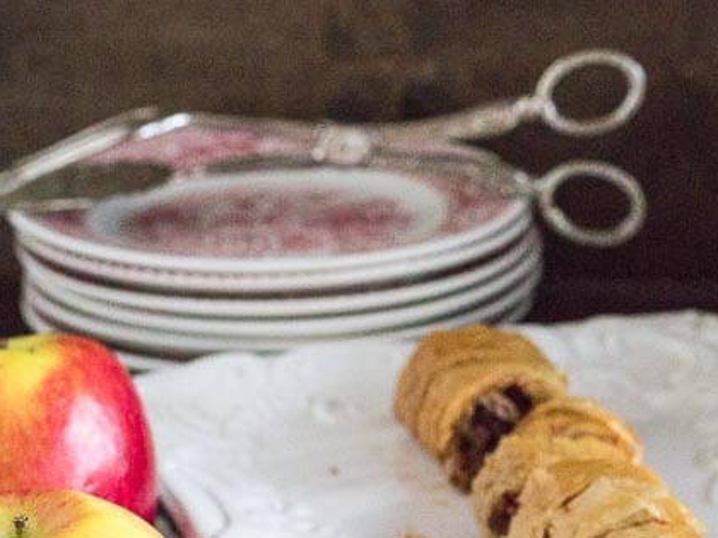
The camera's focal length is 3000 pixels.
<question>If you measured the white plate rim at (279, 306) with a tape, what would you get along its longest side?
A. 3.7 cm
B. 7.8 cm
C. 16.4 cm
D. 34.5 cm</question>
<answer>C. 16.4 cm</answer>
<question>Estimate the physical length of the stack of plate from the picture.
A. 9.9 cm
B. 17.0 cm</question>
<answer>B. 17.0 cm</answer>
<question>Need the metal tong handle at (534, 106)'s length.
A. 4.7 cm
B. 18.6 cm
C. 9.4 cm</question>
<answer>C. 9.4 cm</answer>
<question>Depth reading at the white plate rim at (279, 306)?
A. 420.3 cm
B. 201.1 cm
C. 96.2 cm</question>
<answer>C. 96.2 cm</answer>
